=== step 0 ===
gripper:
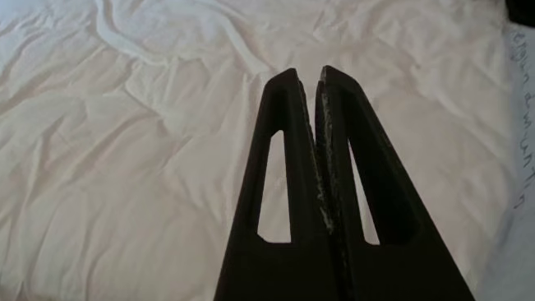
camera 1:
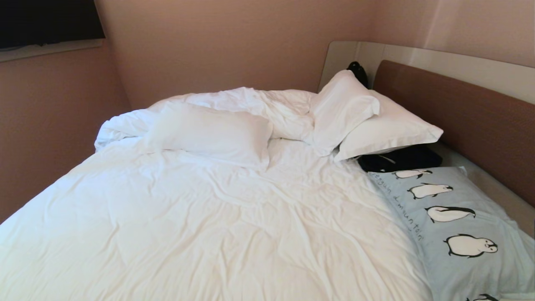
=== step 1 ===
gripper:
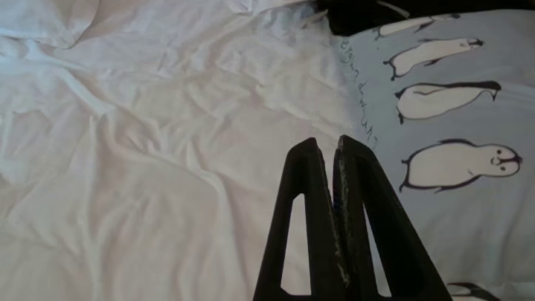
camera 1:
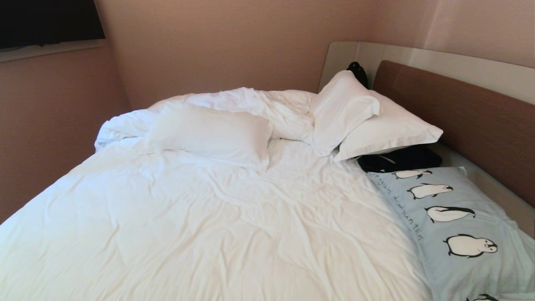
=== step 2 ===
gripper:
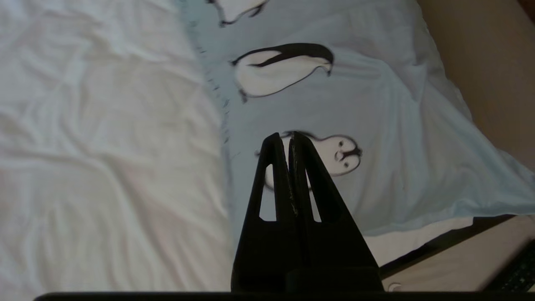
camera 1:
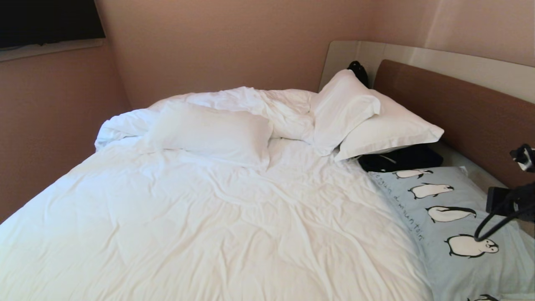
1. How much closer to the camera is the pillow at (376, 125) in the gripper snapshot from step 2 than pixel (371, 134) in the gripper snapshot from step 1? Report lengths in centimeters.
32.1
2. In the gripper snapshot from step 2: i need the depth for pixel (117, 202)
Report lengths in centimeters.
40.0
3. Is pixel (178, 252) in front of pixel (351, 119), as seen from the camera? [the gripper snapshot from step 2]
no
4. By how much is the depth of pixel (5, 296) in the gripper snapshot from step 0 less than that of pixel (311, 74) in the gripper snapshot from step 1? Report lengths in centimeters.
18.7
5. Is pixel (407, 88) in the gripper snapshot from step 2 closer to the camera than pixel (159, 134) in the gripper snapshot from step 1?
yes
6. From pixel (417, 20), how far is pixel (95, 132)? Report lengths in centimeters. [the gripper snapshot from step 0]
58.3
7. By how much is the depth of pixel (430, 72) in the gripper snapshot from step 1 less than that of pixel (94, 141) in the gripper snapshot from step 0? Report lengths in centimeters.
18.5
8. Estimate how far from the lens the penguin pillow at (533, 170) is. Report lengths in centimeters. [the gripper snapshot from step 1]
44.7
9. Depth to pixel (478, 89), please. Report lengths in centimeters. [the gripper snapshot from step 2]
45.8
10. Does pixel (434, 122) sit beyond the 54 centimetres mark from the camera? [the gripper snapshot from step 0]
yes
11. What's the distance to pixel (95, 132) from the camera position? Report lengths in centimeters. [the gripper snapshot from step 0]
79.1
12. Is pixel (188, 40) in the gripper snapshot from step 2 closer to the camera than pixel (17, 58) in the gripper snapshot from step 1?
yes
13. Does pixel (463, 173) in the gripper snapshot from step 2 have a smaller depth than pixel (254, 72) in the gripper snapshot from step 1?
yes
